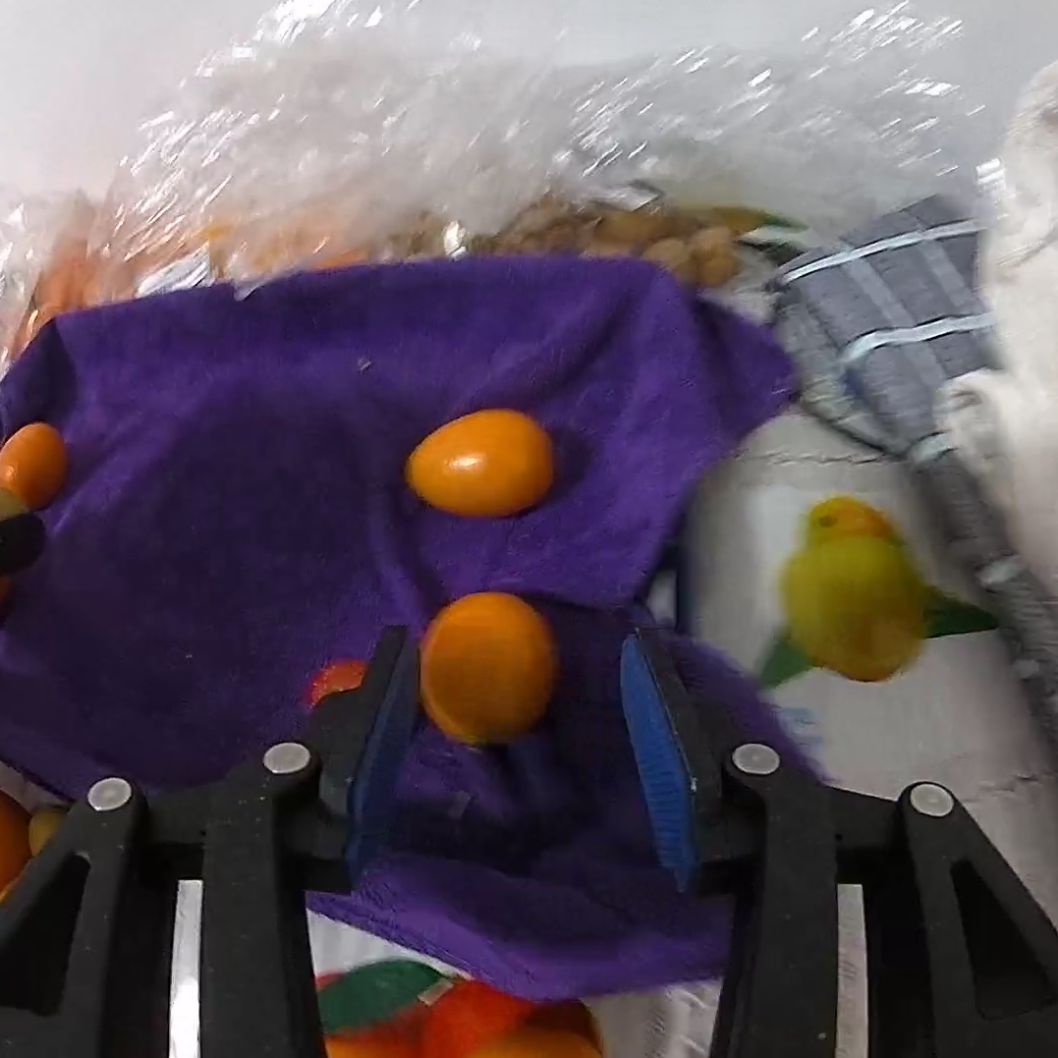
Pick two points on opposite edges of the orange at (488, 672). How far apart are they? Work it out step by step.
Real size ~ 3.5 cm
Endpoints: (488, 592), (488, 743)
Apparent size = 743 - 592 = 151 px
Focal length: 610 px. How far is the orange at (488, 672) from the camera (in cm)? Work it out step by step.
Distance = focal length * real size / apparent size = 610 * 3.5 / 151 = 14.1 cm
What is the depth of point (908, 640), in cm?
14.7
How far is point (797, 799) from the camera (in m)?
0.066
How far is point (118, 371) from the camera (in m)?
0.259
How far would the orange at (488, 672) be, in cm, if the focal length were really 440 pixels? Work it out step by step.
Distance = focal length * real size / apparent size = 440 * 3.5 / 151 = 10.2 cm
